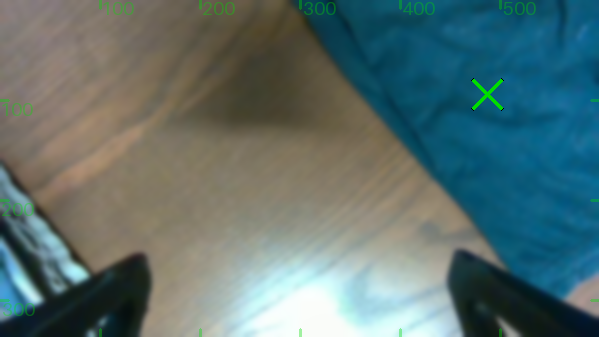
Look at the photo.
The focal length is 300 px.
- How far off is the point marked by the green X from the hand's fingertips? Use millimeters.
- Distance is 216 mm.
